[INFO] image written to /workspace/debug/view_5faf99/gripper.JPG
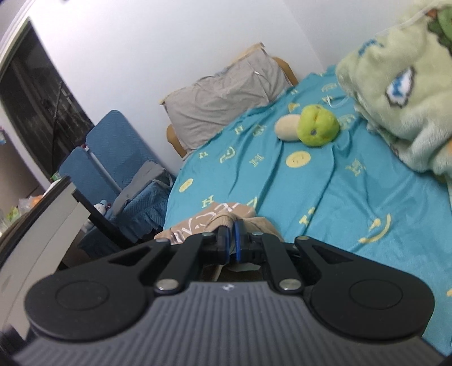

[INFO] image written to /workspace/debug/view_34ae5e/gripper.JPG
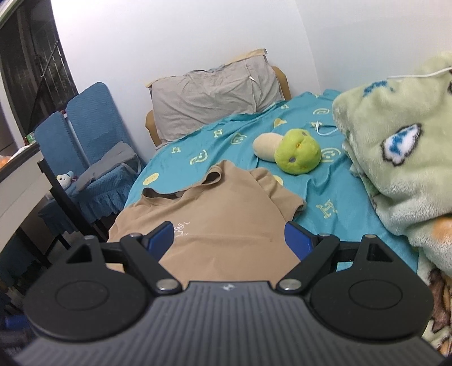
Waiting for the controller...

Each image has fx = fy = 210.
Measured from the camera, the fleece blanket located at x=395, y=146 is 8.6 inches away.
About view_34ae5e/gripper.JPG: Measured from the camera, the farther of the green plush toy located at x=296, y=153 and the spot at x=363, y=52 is the spot at x=363, y=52.
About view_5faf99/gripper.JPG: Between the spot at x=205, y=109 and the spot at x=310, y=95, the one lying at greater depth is the spot at x=205, y=109.
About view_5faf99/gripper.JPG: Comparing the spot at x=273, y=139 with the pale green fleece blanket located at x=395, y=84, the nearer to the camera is the pale green fleece blanket located at x=395, y=84.
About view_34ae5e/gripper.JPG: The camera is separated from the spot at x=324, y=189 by 16.8 inches.
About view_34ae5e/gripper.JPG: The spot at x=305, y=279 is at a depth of 2.3 inches.
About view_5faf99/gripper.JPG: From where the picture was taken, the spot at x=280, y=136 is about 24.1 inches away.
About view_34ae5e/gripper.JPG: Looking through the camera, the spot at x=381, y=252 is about 2.7 inches away.
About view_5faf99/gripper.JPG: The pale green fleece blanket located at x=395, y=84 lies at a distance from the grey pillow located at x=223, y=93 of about 35.4 inches.
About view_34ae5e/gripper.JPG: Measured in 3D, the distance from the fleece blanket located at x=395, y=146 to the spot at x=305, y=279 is 10.6 inches.
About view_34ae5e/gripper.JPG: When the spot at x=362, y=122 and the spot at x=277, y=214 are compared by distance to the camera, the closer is the spot at x=362, y=122.
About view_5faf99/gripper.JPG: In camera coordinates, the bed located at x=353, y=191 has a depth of 12.9 inches.
